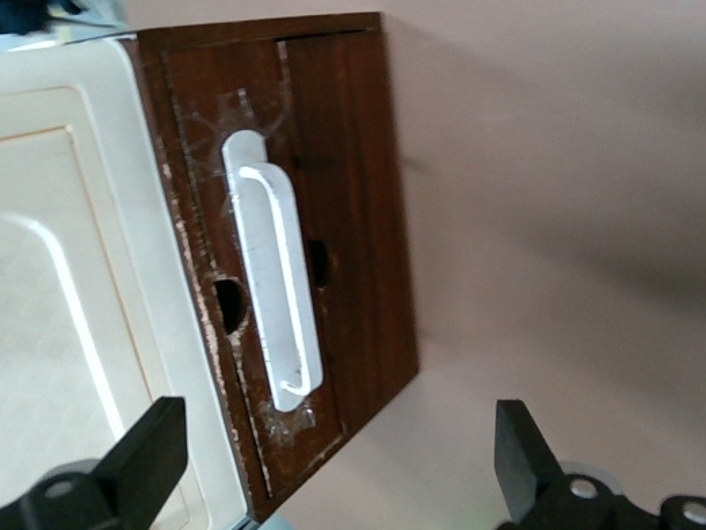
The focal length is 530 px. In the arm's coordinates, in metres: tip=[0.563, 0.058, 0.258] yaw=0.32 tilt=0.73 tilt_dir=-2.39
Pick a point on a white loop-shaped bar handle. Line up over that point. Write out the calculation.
White loop-shaped bar handle: pixel (271, 273)
Where the gripper would land: (602, 157)
Gap right in the picture ≈ -0.156 m
Gap up in the picture ≈ -0.071 m
Picture right, in the arm's axes = (cos(yaw), sin(yaw)) = (cos(0.32), sin(0.32)) = (0.949, 0.315)
Picture up, in the arm's axes = (-sin(yaw), cos(yaw)) = (-0.315, 0.949)
Move = gap right · picture right + gap up · picture up = -0.156 · (0.949, 0.315) + (-0.071) · (-0.315, 0.949) = (-0.126, -0.117) m
Goal = tip + move = (0.563, 0.058) + (-0.126, -0.117) = (0.437, -0.059) m
Length of the move = √((-0.126)² + (-0.117)²) = 0.172 m
Lined up already (within 0.02 m)? 0.172 ≥ 0.02, so no
